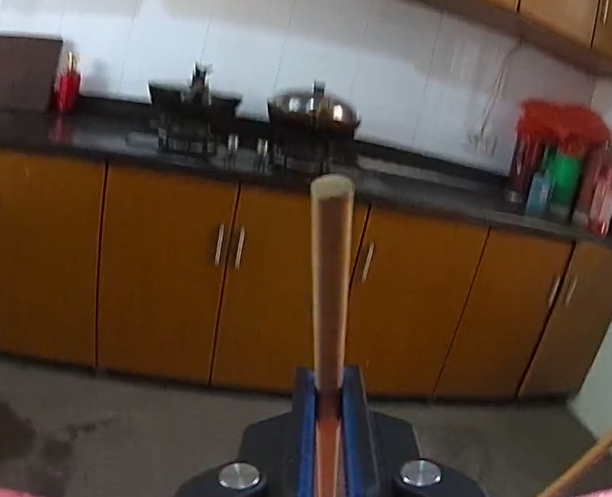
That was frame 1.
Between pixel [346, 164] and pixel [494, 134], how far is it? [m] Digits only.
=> 0.78
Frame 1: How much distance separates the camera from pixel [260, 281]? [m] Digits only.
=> 1.43
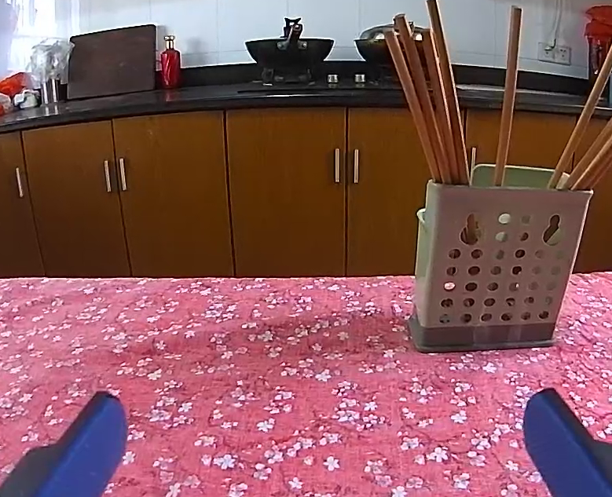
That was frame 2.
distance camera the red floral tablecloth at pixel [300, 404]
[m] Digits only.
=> 0.33
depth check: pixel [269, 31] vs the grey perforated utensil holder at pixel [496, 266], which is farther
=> pixel [269, 31]
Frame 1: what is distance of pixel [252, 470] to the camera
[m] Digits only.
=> 0.08
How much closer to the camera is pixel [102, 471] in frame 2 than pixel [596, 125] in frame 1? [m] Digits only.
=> 1.71
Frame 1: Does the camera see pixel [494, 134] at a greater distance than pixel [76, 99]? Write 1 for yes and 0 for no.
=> 1
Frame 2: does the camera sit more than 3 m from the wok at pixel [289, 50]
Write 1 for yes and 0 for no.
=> 0
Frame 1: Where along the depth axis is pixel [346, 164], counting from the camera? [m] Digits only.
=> 1.69
